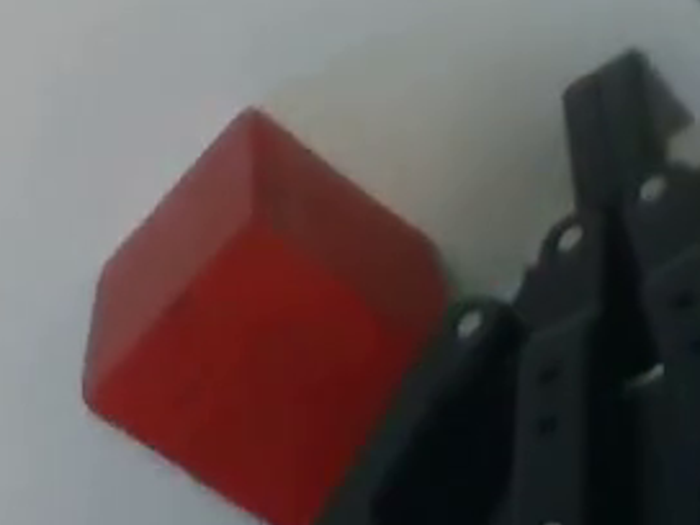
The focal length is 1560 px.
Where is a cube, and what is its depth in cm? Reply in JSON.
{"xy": [256, 325], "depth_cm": 26.8}
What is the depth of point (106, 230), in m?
0.315
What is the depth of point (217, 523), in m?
0.356
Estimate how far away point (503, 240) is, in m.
0.325
